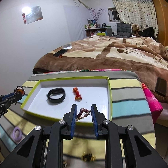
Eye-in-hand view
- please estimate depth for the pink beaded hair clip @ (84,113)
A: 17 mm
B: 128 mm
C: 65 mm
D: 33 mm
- B
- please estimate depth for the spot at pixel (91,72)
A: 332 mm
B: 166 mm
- A
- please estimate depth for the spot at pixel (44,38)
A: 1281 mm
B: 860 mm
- A
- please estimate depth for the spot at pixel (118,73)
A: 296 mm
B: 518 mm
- A
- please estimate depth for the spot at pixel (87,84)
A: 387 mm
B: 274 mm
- B
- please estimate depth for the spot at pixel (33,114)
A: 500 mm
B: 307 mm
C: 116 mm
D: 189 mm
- D
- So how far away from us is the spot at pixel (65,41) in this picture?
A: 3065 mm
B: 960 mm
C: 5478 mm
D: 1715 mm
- D
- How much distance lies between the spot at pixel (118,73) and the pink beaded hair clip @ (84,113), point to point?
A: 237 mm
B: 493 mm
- A
